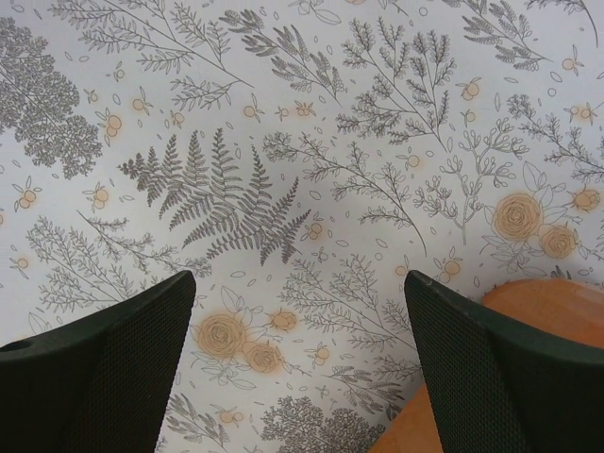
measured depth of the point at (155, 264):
311 mm.
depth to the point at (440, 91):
284 mm.
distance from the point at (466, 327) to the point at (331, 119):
226 mm.
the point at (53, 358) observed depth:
66 mm.
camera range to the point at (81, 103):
291 mm.
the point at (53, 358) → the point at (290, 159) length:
245 mm.
